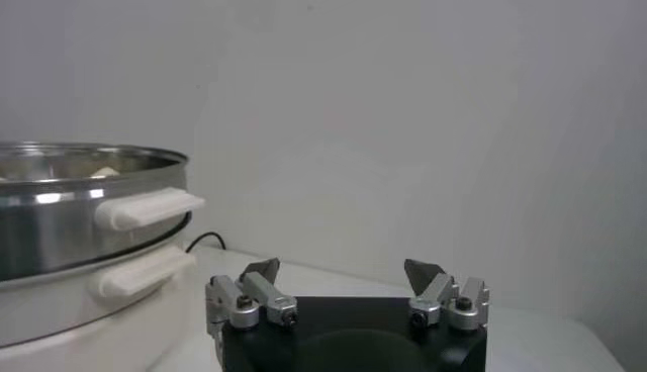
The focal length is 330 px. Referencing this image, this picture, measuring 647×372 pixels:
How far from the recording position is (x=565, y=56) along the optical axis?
0.455 m

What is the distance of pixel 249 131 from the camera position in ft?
2.072

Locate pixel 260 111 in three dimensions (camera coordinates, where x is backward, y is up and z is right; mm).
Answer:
(-617, 141, -125)

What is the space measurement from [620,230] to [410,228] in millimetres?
295

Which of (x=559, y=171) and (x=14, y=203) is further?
(x=559, y=171)

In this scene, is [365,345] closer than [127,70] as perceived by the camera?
Yes

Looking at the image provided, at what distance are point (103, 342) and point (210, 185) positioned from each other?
41.1cm

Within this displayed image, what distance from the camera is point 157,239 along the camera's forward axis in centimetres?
33.1

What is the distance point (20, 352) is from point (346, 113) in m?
0.483

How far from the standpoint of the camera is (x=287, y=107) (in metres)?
0.599

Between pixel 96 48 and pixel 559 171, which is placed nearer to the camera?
pixel 559 171

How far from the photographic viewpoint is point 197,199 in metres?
0.334

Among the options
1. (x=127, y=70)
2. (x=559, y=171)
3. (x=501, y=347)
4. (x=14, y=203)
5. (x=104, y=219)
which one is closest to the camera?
(x=14, y=203)

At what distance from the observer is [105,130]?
0.745 meters

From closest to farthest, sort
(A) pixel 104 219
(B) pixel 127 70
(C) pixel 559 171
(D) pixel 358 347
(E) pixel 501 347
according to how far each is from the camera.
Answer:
(D) pixel 358 347 < (A) pixel 104 219 < (E) pixel 501 347 < (C) pixel 559 171 < (B) pixel 127 70

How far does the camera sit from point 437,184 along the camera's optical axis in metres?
0.540

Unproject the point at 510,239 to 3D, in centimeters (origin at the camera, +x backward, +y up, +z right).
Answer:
(-52.2, -8.2, 29.0)

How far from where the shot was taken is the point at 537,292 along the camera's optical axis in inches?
20.66

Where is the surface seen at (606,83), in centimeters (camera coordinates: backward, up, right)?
(-44.7, 14.1, 37.9)

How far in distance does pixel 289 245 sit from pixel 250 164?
0.175m

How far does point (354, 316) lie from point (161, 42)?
708 millimetres

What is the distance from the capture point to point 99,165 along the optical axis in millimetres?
481

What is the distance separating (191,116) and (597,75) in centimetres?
68.1
